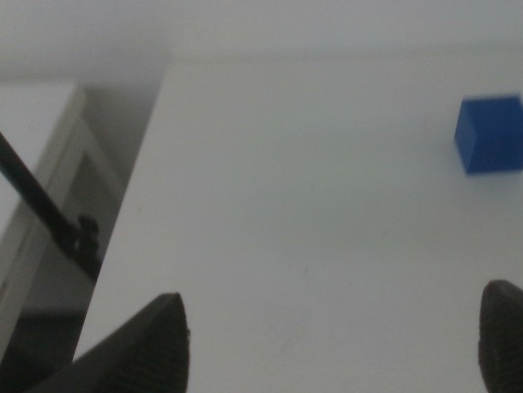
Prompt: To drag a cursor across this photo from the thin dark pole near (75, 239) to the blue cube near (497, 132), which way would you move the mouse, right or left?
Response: right

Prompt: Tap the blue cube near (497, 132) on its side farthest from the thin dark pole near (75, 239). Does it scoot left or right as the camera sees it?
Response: left

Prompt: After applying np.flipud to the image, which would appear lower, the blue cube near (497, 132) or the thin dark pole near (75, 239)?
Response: the blue cube

